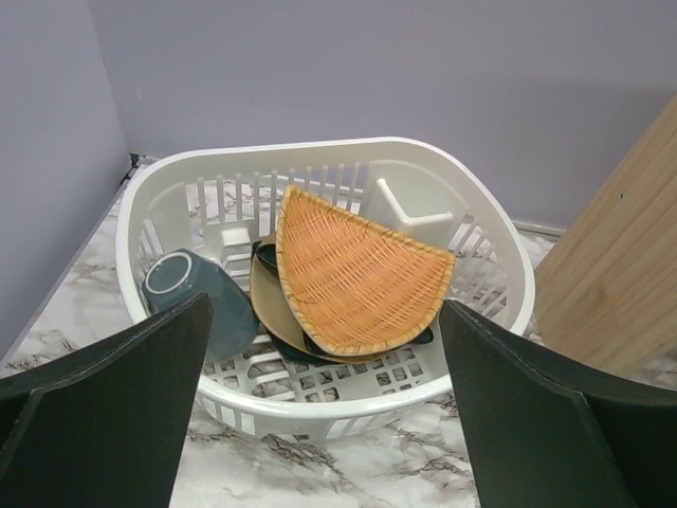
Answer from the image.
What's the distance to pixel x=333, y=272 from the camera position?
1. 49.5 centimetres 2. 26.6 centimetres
1. 49.5 centimetres
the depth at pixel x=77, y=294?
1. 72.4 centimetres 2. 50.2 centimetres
2. 50.2 centimetres
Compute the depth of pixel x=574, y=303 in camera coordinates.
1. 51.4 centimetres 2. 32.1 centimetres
1. 51.4 centimetres
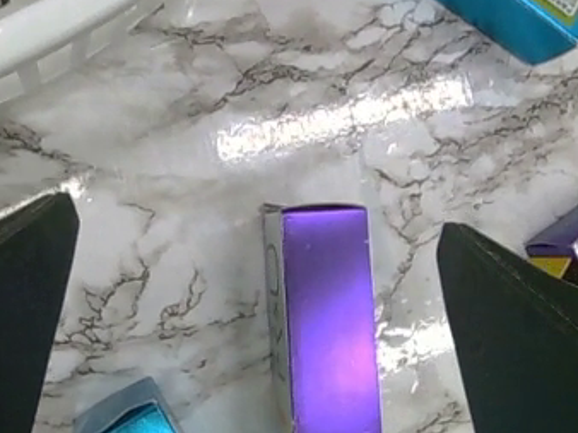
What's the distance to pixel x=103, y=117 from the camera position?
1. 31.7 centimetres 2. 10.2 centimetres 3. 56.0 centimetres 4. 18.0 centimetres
1. 31.7 centimetres
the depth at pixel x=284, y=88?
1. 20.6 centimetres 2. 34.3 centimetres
2. 34.3 centimetres
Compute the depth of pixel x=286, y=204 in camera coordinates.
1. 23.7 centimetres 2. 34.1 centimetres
2. 34.1 centimetres
